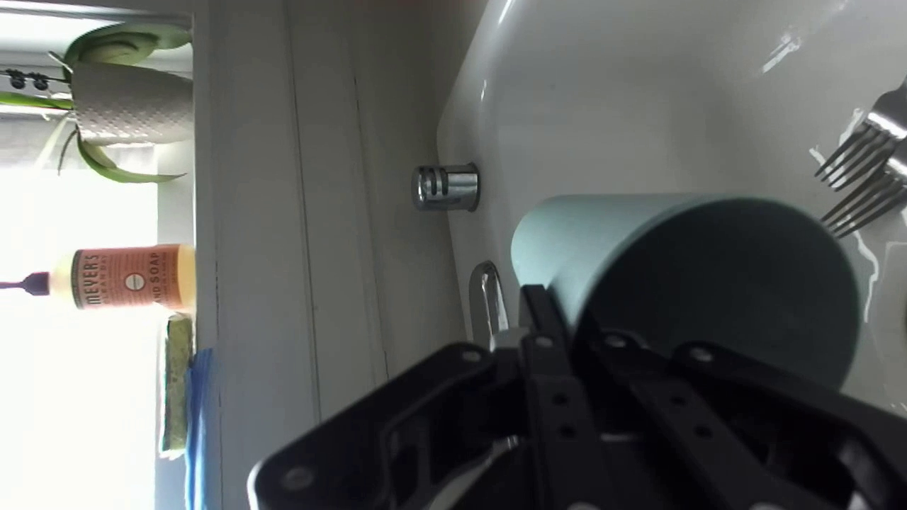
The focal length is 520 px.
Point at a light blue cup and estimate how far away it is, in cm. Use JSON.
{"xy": [682, 268], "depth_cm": 19.0}
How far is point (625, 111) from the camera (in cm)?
46.5
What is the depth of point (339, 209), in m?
0.576
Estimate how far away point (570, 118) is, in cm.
46.6
